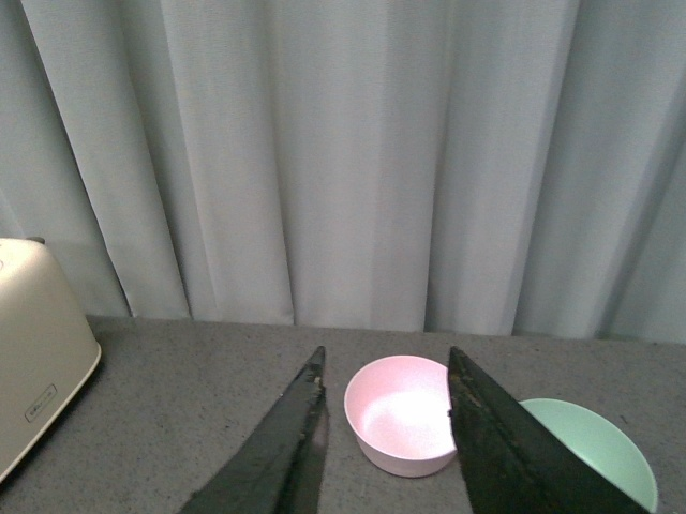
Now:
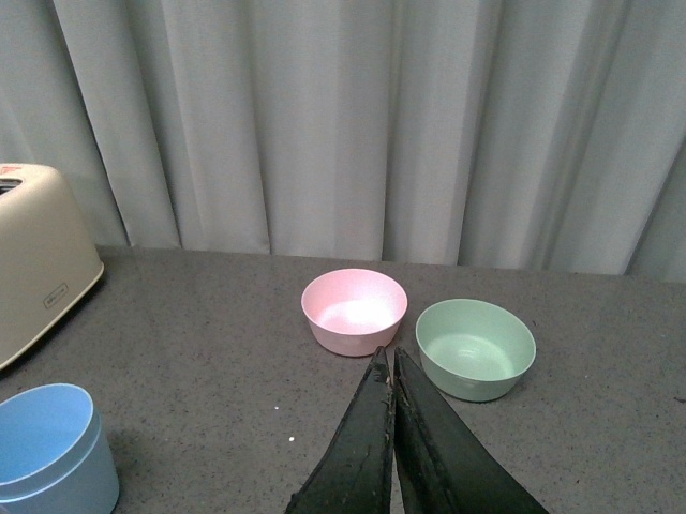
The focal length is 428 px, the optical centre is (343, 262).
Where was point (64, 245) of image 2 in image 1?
[52, 338]
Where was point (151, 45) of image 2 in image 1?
[155, 95]
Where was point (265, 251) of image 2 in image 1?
[288, 321]
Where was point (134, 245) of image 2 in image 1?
[136, 316]
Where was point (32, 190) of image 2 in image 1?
[14, 275]
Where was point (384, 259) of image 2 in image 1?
[427, 329]
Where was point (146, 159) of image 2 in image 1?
[149, 224]
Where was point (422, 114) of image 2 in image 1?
[479, 168]
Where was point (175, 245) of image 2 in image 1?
[184, 316]
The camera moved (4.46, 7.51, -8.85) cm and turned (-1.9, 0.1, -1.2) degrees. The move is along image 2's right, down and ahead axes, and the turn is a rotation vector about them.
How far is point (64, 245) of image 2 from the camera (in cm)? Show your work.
Same point in image 1: (52, 338)
Lens distortion: small
Without the rotation = (52, 338) rotated by (1.9, -0.1, 1.2) degrees = (51, 317)
Disparity in y = 317 - 245 = 72 px
Pixels from centre = 317 - 262 = 55 px
Depth = (focal length · move down - pixels from centre · move ahead) / disparity = (428 · 7.51 - 55 · (-8.85)) / 72 = (3214.28 - (-486.75)) / 72 = 3701.03 / 72 = 51.4 cm
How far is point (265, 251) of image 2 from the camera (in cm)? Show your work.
Same point in image 1: (288, 321)
Lens distortion: small
Without the rotation = (288, 321) rotated by (1.9, -0.1, 1.2) degrees = (286, 305)
Disparity in y = 305 - 251 = 54 px
Pixels from centre = 305 - 262 = 43 px
Depth = (focal length · move down - pixels from centre · move ahead) / disparity = (428 · 7.51 - 43 · (-8.85)) / 54 = (3214.28 - (-380.55)) / 54 = 3594.83 / 54 = 66.6 cm
